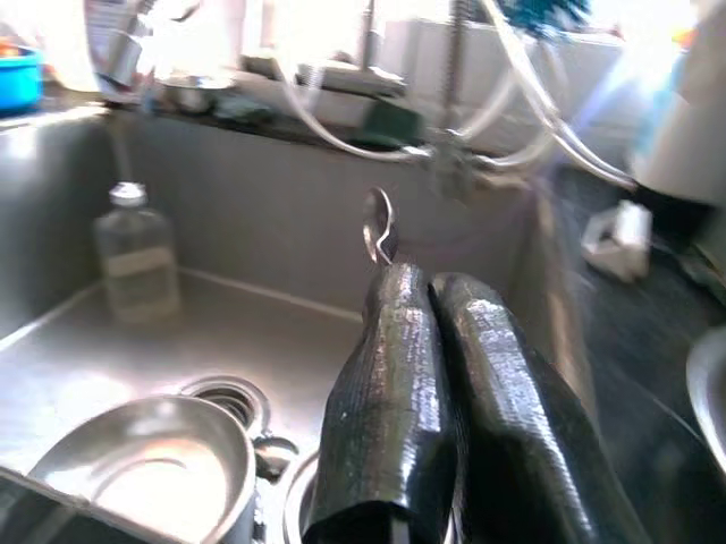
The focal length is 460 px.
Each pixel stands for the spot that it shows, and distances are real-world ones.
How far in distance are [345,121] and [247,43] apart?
13.8 centimetres

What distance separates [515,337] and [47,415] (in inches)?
20.70

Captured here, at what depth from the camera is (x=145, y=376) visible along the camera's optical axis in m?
0.504

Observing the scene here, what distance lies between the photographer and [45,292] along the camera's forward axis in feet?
1.771

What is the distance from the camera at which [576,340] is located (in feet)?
0.788

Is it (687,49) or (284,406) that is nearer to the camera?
(687,49)

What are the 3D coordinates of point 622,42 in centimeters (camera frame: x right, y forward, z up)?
(23.6, 42.3, 21.6)

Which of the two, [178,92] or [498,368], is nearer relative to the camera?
[498,368]

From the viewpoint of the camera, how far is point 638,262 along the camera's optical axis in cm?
29.7

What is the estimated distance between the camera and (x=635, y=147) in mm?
411

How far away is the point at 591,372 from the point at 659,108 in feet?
0.876

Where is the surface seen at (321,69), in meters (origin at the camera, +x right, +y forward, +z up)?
(-0.051, 0.487, 0.219)

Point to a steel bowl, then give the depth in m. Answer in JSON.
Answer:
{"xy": [146, 470], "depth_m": 0.410}

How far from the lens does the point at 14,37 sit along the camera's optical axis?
59.8 cm

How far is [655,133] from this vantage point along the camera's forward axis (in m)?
0.366

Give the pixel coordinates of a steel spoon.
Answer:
(379, 226)

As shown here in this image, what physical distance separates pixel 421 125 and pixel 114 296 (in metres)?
0.425

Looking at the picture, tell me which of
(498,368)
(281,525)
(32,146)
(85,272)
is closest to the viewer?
(498,368)

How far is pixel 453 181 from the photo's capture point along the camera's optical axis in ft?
1.218
